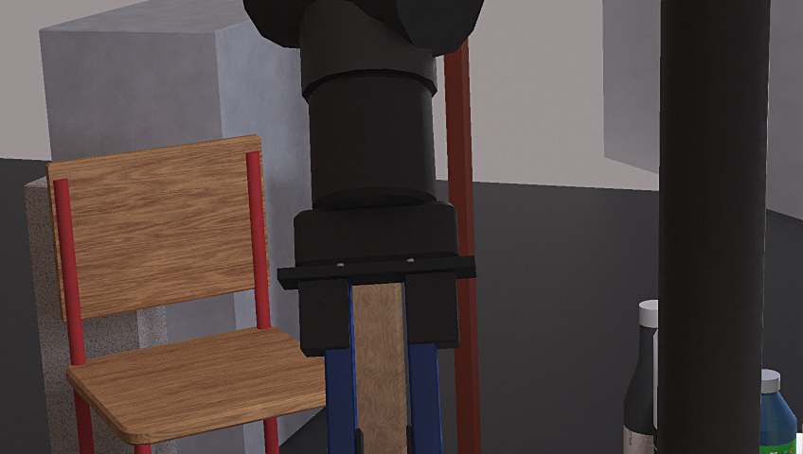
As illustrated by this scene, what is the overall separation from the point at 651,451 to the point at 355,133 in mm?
797

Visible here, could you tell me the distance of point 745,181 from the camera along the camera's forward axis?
3.357ft

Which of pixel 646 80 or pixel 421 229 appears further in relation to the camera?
pixel 646 80

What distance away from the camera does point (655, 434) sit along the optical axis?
141.3cm

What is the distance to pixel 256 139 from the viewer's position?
10.445 ft

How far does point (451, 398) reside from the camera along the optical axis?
4128 mm

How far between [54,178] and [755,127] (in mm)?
2177

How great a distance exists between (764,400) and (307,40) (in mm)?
857

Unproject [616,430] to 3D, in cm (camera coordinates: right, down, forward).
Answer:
(50.9, 48.3, 388.0)

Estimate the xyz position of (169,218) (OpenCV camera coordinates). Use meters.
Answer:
(-0.444, -0.017, 3.137)

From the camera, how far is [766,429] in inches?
60.23

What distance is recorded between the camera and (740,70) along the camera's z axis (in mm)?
1004

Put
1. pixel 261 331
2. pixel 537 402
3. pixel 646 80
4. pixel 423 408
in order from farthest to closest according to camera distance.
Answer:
pixel 646 80 → pixel 537 402 → pixel 261 331 → pixel 423 408

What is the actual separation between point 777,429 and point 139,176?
1798mm

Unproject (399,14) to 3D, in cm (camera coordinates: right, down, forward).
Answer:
(-0.1, -10.3, 79.3)

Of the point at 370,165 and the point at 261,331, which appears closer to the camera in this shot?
the point at 370,165

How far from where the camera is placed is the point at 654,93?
6297mm

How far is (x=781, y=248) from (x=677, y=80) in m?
4.42

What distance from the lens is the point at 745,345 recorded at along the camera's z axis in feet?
3.45

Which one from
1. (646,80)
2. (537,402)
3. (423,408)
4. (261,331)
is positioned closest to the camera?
(423,408)

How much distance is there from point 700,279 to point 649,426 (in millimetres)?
485

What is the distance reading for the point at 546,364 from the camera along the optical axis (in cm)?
434.0
